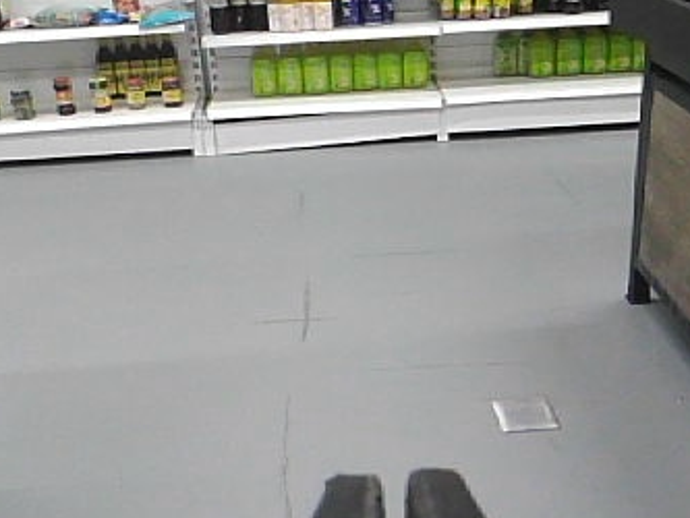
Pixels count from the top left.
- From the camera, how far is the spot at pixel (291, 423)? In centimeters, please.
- Around 204.0 cm.
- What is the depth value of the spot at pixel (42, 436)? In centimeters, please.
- Around 205.8 cm.
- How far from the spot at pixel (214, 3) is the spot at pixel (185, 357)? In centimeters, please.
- Around 197.2 cm.
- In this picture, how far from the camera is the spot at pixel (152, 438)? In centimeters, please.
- Around 202.3 cm.
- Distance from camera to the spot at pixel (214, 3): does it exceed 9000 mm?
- No.
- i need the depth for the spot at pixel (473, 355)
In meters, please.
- Around 2.274 m.
